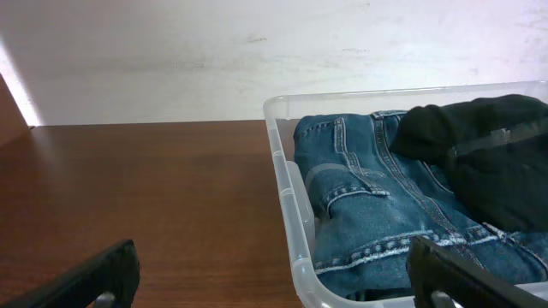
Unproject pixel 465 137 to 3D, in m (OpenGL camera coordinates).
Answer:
(0.173, 0.016, -0.251)

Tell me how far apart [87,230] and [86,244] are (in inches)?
1.00

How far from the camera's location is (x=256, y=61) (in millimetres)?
574

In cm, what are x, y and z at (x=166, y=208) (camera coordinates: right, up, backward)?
(-14.7, -7.3, -37.7)

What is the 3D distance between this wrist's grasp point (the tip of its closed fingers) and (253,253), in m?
0.227

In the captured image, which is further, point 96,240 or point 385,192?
point 96,240

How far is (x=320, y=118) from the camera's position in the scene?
339 millimetres

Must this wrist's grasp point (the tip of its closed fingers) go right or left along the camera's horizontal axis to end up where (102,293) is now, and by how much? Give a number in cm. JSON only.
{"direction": "left", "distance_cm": 4.7}

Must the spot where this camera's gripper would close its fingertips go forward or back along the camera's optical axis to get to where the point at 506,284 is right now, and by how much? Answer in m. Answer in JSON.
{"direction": "back", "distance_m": 0.034}

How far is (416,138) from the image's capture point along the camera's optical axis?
277 mm

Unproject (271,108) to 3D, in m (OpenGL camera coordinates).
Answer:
(-0.004, 0.054, -0.325)

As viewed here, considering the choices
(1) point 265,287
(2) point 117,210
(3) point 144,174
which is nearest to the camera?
(1) point 265,287

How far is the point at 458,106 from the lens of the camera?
281mm

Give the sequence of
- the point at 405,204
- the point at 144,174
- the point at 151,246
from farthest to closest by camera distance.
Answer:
the point at 144,174 → the point at 151,246 → the point at 405,204

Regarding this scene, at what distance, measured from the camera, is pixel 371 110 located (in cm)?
35.5

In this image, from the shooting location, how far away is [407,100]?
1.161ft

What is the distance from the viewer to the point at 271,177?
1.425ft

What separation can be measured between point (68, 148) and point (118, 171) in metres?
0.168

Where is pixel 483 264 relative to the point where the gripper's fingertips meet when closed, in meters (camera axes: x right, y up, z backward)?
(0.136, -0.038, -0.083)

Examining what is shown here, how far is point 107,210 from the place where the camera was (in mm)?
377

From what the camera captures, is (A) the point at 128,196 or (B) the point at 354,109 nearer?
(B) the point at 354,109

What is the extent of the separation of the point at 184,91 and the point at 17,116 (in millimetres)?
371

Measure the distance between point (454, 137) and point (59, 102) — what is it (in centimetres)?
75.8

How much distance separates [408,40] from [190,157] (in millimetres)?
480

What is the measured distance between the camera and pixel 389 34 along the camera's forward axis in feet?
1.782

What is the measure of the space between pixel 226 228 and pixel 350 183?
0.178 meters

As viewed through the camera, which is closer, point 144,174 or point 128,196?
point 128,196
